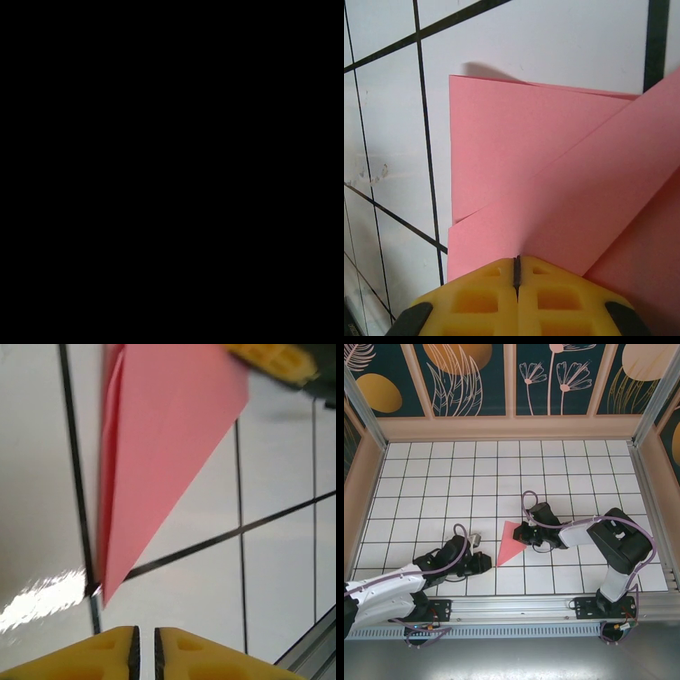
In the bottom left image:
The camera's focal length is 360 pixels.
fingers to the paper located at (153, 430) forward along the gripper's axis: 7.7 centimeters.
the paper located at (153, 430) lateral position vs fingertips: Right: 0.3 centimeters.
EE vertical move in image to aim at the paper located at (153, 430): Up.
